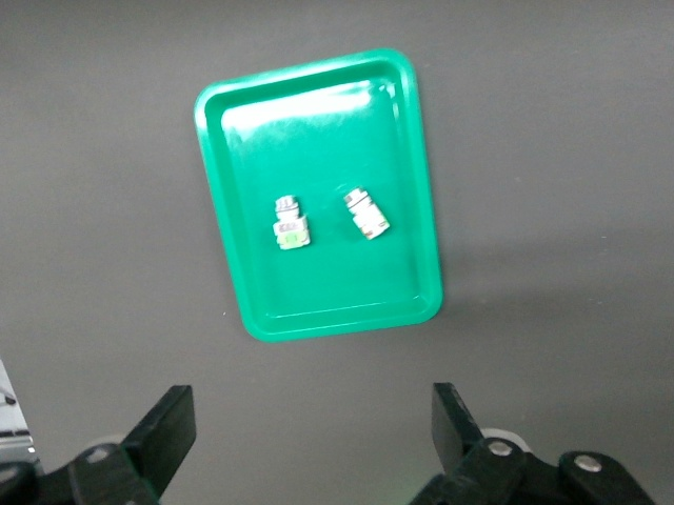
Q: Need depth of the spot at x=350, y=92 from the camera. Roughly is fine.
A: 491 millimeters
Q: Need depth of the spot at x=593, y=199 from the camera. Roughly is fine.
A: 498 millimeters
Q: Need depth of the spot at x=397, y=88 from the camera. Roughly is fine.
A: 478 millimeters
